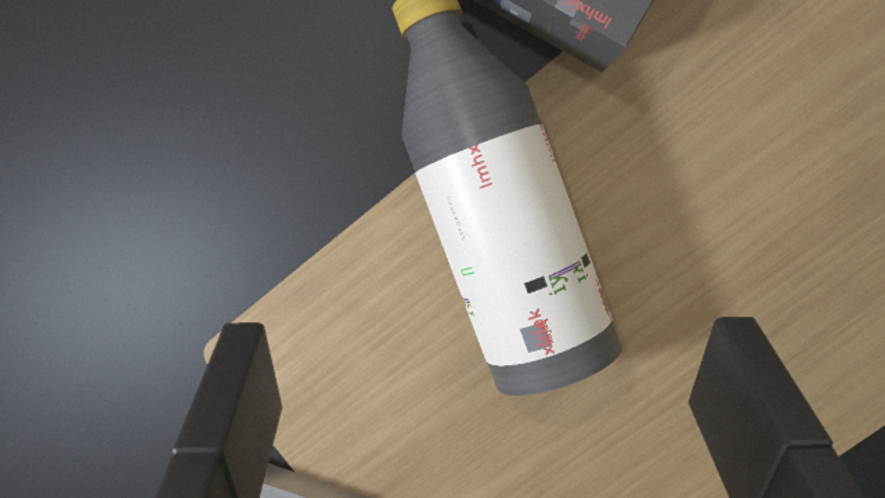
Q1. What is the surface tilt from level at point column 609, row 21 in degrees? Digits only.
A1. 0

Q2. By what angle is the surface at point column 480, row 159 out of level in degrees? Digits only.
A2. 1

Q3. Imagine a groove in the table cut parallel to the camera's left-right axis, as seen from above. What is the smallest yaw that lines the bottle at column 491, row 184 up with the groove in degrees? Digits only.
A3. 69

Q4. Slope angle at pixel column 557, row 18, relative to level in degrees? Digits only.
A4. 90

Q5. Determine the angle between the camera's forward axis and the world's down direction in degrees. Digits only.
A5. 7

